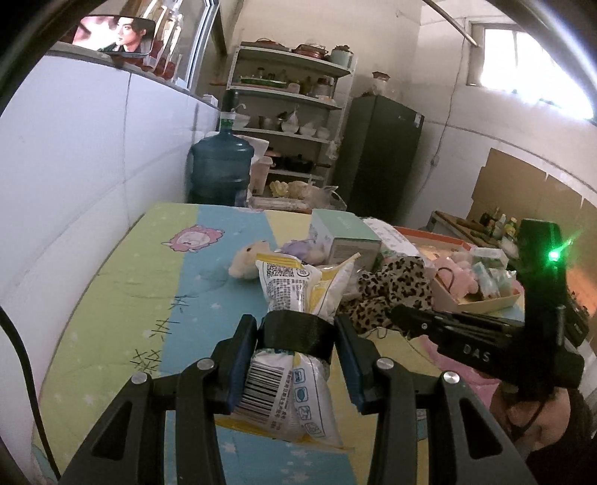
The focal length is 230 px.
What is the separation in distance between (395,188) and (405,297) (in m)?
2.096

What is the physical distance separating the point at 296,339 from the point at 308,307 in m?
0.024

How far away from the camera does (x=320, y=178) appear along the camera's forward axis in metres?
1.973

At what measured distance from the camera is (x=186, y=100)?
0.535 metres

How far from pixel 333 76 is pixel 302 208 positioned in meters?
1.693

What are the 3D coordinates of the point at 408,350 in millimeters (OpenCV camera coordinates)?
(117, 94, 206)

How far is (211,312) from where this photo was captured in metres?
0.206

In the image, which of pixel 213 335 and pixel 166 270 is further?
pixel 166 270

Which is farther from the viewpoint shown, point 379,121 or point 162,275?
point 379,121

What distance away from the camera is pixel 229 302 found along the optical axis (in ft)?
0.727

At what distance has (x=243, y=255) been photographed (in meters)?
0.245

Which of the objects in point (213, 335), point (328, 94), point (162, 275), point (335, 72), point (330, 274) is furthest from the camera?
point (328, 94)

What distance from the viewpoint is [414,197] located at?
2037 millimetres

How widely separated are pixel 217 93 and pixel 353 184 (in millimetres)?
1412

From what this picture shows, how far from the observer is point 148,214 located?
0.348 metres

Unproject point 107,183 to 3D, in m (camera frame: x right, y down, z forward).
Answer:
(-0.268, -0.109, 0.229)

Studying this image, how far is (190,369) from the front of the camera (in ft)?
0.233
